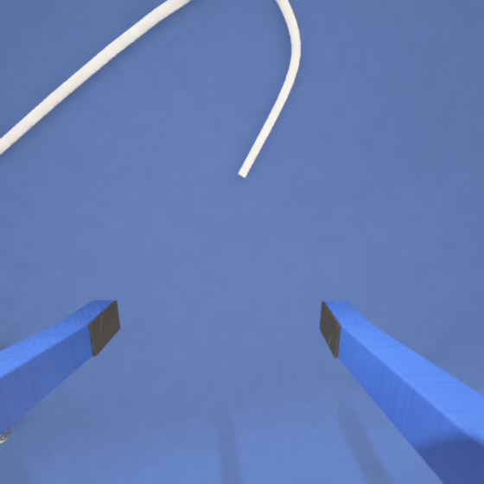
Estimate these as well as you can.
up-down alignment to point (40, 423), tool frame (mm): down: 149
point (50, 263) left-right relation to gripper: left
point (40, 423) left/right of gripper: left
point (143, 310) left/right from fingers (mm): left: 69
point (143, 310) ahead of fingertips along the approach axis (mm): 84
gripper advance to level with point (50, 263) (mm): 82
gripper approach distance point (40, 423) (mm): 78
